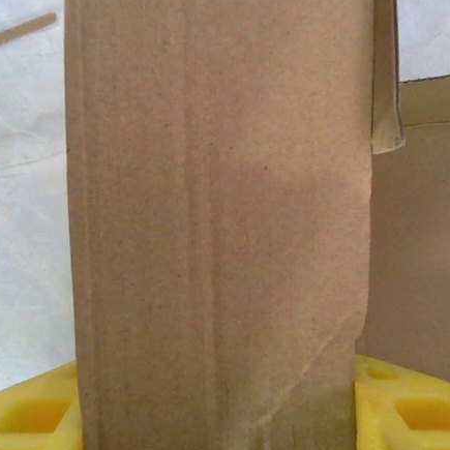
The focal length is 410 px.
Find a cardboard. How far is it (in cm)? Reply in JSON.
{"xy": [218, 89], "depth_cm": 6.0}
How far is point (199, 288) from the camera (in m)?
0.060
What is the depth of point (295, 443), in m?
0.066
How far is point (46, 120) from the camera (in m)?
0.188
